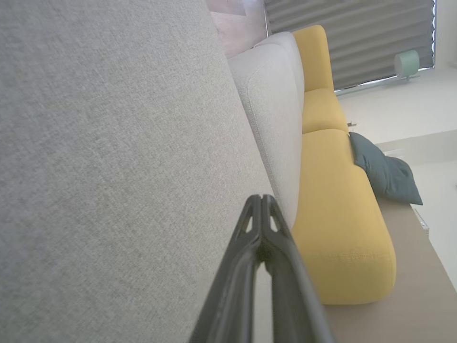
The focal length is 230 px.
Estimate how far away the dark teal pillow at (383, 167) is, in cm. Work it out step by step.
Actual size ~ 46.2 cm
Endpoints: (363, 136), (407, 204)
Size in the image = sqrt((407 - 363)**2 + (204 - 136)**2) = 81 px
Depth = focal length * actual size / size in the image = 230 * 46.2 / 81 = 131.2 cm
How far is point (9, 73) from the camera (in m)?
0.10
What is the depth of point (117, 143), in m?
0.15
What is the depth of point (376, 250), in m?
0.77
